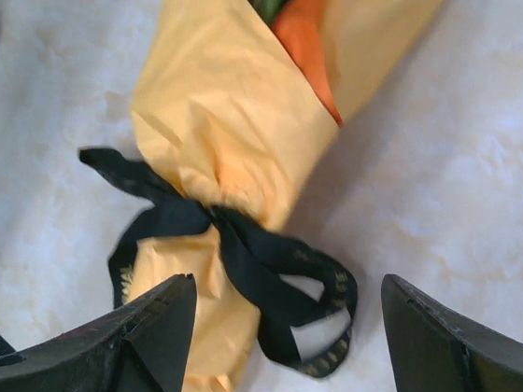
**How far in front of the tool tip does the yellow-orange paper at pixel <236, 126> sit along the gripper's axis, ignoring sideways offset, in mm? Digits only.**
97

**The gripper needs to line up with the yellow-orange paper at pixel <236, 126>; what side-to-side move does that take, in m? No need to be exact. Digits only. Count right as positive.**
-0.03

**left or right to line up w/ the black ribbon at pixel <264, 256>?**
left

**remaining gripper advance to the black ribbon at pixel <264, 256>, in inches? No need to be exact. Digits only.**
2

